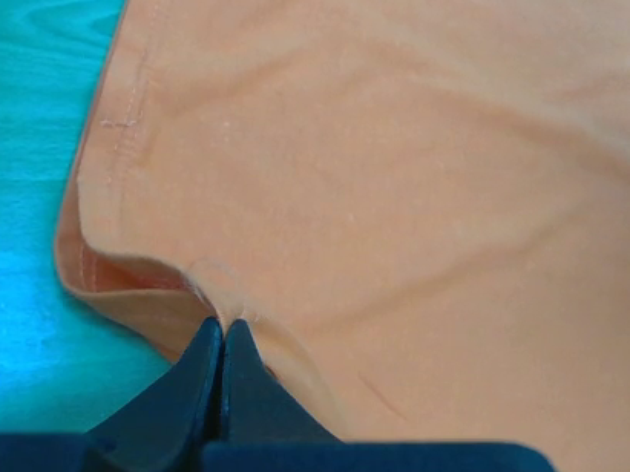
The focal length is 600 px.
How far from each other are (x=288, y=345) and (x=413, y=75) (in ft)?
0.486

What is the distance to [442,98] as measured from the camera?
30.0cm

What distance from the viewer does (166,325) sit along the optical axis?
200 millimetres

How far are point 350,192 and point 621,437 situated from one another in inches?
6.95

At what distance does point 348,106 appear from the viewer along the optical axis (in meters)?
0.274

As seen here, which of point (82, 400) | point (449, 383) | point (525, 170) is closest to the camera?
point (82, 400)

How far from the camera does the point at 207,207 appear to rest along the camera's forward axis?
233 millimetres

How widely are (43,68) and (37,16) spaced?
22 millimetres

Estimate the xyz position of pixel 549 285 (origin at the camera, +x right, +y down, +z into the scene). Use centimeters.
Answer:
(11.2, 2.4, 30.0)

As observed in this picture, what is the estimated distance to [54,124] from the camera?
21.5 cm

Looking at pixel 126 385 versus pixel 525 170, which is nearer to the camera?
pixel 126 385

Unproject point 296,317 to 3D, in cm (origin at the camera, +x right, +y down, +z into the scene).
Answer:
(-0.8, 3.2, 23.7)

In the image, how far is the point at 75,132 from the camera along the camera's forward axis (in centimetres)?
21.8

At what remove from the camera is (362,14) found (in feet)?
0.953

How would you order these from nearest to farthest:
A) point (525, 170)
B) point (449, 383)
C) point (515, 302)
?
point (449, 383), point (515, 302), point (525, 170)

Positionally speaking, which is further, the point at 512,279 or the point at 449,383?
the point at 512,279

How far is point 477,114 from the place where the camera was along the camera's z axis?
30.7 centimetres

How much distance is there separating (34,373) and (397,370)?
143mm

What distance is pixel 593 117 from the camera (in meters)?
0.343

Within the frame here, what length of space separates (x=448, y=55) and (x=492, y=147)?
51 mm

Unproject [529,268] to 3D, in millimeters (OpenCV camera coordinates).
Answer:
(101, 16, 297)

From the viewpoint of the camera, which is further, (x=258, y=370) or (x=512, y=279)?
(x=512, y=279)

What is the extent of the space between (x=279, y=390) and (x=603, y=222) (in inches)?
10.86
